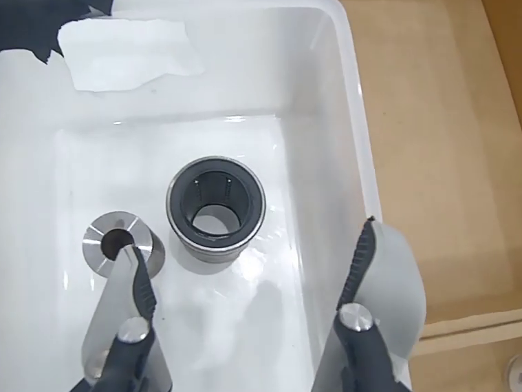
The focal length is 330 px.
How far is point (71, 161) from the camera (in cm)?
23.4
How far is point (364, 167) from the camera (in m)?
0.155
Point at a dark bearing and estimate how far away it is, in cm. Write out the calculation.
Location: (207, 182)
Opposite edges: (178, 172), (250, 239)
Size in pixels = sqrt((250 - 178)^2 + (239 - 172)^2) = 98 px
Physical size ≈ 5.2 cm
Depth = focal length * physical size / size in pixels = 330 * 5.2 / 98 = 17.5 cm
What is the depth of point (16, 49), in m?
0.163
